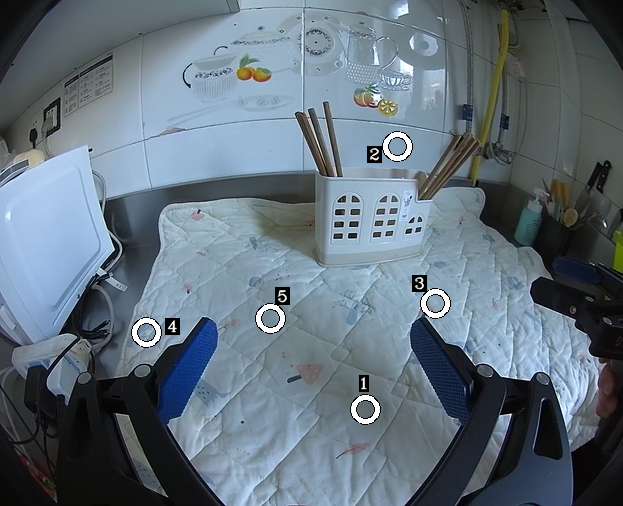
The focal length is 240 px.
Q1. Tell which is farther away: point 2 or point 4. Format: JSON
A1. {"estimate": "point 2"}

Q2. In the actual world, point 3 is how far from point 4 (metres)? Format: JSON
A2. {"estimate_m": 0.392}

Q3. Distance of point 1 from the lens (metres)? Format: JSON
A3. {"estimate_m": 0.183}

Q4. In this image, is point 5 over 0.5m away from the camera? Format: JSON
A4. {"estimate": false}

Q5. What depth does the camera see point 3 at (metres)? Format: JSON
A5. {"estimate_m": 0.302}

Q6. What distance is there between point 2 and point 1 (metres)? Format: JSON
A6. {"estimate_m": 0.493}

